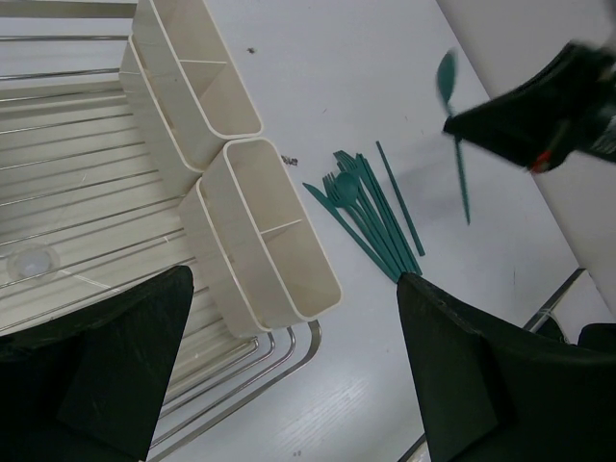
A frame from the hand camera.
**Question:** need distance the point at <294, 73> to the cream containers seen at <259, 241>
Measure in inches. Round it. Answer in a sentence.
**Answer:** The distance from the point at <294, 73> to the cream containers seen at <259, 241> is 15 in.

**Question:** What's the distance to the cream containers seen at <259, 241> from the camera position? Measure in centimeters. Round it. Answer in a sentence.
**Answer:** The cream containers seen at <259, 241> sits 24 cm from the camera.

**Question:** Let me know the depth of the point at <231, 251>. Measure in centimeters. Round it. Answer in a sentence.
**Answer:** In this image, the depth of the point at <231, 251> is roughly 27 cm.

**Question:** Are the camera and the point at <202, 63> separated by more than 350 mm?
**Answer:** No

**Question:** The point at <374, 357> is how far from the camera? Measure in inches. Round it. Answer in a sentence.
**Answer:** The distance between the lens and the point at <374, 357> is 18 in.

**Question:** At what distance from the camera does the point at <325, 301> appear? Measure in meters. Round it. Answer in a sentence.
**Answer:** In this image, the depth of the point at <325, 301> is roughly 0.26 m.

